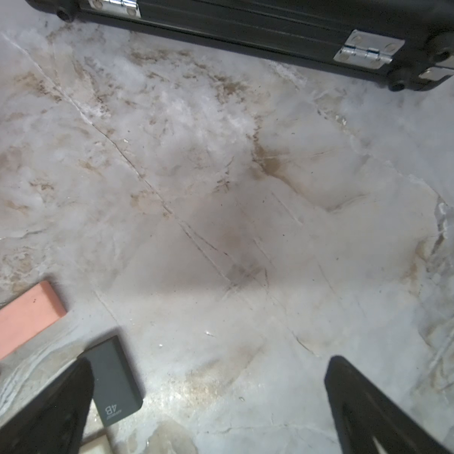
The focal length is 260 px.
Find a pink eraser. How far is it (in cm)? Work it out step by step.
Pixel: (16, 324)
Edge pixels: (9, 303), (33, 337)
Apparent size = sqrt((33 - 9)**2 + (337 - 303)**2) = 42 px
True size ~ 2.4 cm
Depth = focal length * true size / apparent size = 260 * 2.4 / 42 = 14.9 cm
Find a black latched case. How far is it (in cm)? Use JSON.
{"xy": [399, 43], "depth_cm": 15.1}
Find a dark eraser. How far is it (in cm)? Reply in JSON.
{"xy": [116, 394], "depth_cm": 15.8}
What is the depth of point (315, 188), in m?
0.185
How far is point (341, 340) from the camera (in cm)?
17.9
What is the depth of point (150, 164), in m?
0.179
